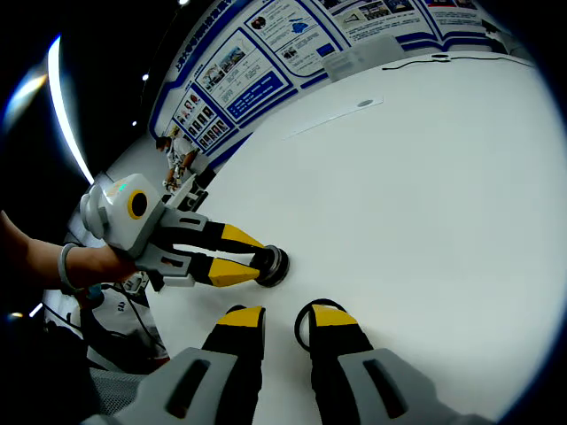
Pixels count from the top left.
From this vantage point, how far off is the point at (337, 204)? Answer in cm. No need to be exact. 20 centimeters
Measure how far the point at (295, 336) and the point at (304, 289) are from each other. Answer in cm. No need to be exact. 4 centimeters
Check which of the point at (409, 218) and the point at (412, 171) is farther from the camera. the point at (412, 171)
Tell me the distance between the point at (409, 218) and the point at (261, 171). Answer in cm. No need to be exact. 36 centimeters
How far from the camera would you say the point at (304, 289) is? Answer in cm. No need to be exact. 16 centimeters
